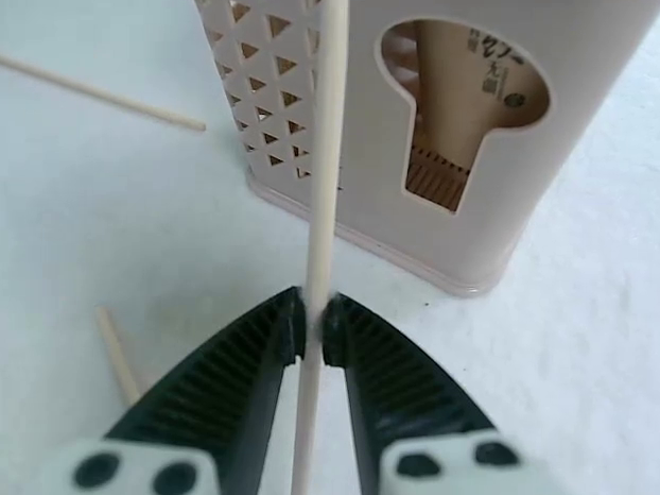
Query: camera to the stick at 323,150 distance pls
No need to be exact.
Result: Around 5 inches.
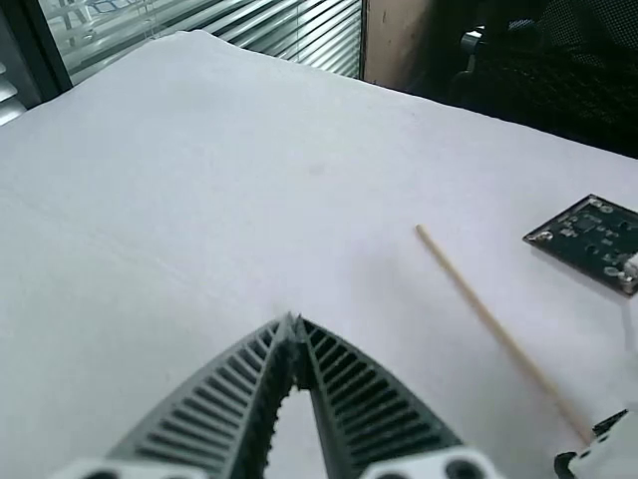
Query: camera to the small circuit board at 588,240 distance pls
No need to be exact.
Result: Around 13 inches.
